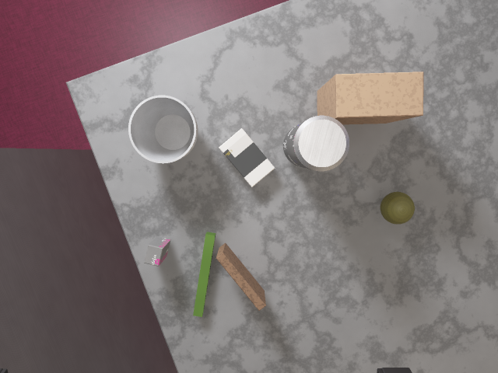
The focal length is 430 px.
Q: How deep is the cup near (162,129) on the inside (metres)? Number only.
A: 0.065
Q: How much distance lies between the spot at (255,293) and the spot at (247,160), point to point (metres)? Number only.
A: 0.157
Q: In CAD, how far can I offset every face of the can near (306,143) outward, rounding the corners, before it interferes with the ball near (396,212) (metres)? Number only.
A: 0.089
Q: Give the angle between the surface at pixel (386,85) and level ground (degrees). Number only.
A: 0
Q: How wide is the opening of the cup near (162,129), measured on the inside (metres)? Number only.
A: 0.069
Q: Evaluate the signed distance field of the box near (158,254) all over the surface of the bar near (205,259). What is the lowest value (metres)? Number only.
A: 0.044
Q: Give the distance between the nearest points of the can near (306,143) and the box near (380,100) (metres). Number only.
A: 0.004
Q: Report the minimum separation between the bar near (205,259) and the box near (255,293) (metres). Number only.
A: 0.007
